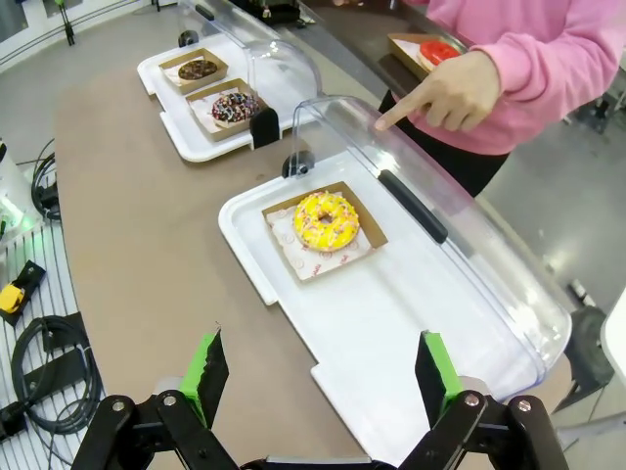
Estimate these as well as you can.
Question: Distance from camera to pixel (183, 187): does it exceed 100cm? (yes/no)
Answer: No.

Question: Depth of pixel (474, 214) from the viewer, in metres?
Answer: About 0.345m.

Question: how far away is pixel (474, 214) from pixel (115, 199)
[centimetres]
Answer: About 55.9cm.

